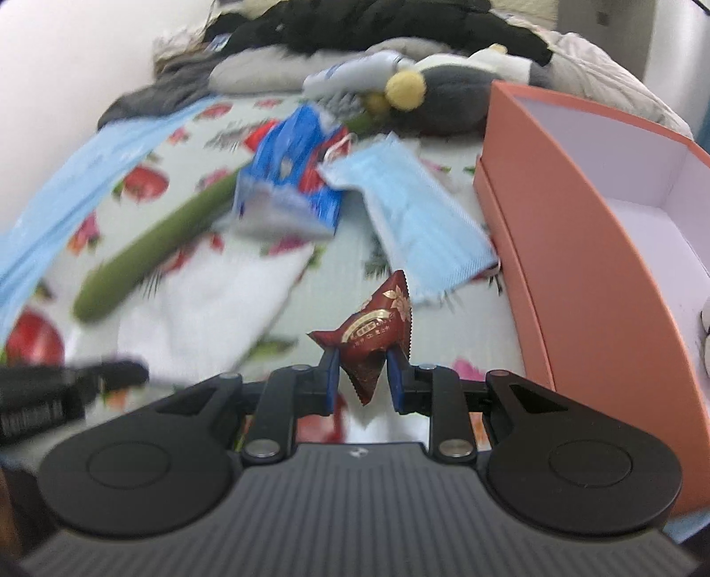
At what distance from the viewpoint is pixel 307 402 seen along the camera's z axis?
9.8 centimetres

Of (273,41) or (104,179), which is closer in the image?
(104,179)

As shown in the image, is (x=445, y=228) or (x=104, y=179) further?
(x=104, y=179)

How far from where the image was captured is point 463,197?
329 millimetres

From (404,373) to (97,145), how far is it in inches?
33.34

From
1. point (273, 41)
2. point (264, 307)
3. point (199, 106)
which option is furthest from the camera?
point (273, 41)

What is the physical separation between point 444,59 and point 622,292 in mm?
398

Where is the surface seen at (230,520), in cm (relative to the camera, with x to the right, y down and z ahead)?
(-2.2, 4.1, 4.1)

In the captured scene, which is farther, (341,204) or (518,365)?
(341,204)

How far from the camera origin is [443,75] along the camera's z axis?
1.098 ft

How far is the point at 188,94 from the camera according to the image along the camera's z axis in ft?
2.000

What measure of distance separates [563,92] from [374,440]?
28.53 inches

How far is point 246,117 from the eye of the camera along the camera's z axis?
50.1 centimetres

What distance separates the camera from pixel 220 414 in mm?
75

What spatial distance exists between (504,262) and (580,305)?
4.56 inches

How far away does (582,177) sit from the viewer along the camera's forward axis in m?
0.132

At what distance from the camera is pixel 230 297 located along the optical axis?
25.0 centimetres

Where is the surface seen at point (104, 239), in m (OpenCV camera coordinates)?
(-0.280, -0.042, 0.281)

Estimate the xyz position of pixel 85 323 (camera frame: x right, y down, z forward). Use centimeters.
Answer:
(-25.5, 4.2, 22.5)

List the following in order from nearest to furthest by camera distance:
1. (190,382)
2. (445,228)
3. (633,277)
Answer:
1. (633,277)
2. (190,382)
3. (445,228)

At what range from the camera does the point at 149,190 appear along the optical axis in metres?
0.355

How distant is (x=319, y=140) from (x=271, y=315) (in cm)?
19.7

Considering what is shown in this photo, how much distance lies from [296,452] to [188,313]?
0.708 ft
